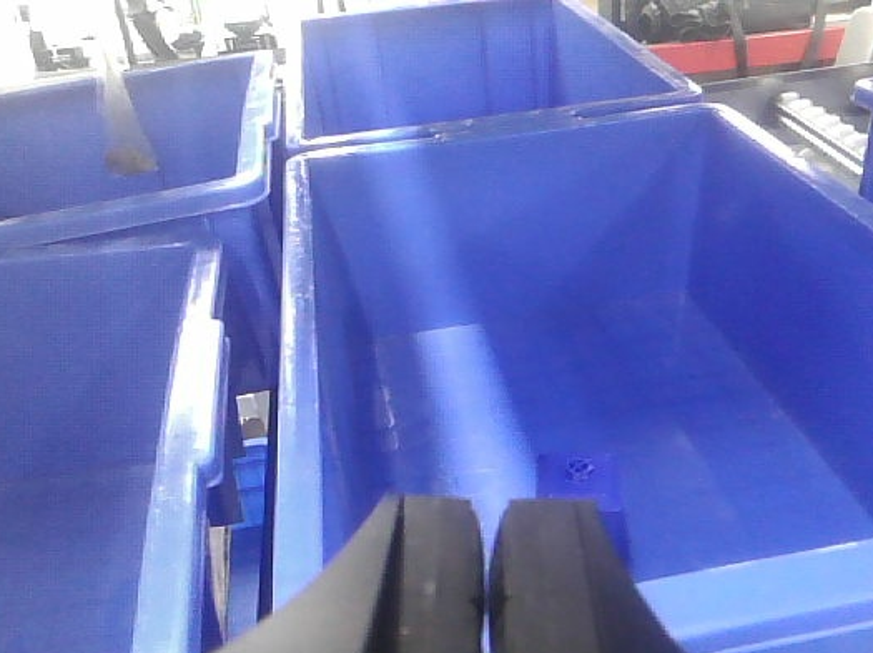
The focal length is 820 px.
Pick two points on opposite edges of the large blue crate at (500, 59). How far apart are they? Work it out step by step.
Actual span ~ 34.3 cm
Edges: (286, 87), (634, 42)
Span in the image = sqrt((634 - 286)**2 + (87 - 42)**2) = 351 px
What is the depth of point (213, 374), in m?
0.393
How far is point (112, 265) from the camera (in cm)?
51.0
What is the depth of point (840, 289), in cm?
50.3
